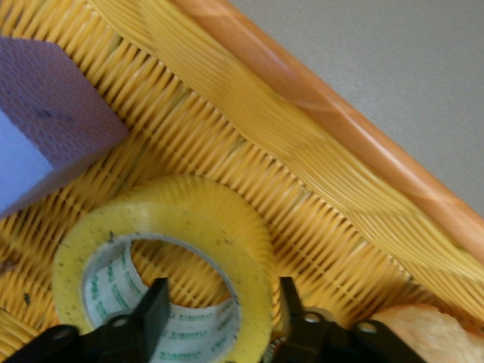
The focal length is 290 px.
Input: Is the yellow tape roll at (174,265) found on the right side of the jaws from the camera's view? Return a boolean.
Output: False
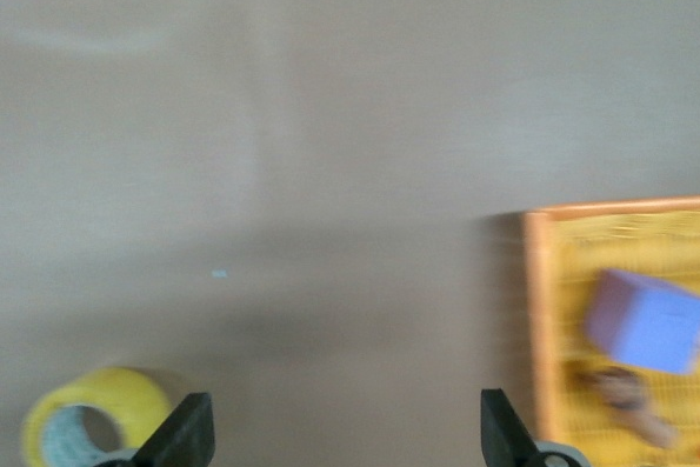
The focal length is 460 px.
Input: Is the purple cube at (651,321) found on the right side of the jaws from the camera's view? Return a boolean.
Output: True
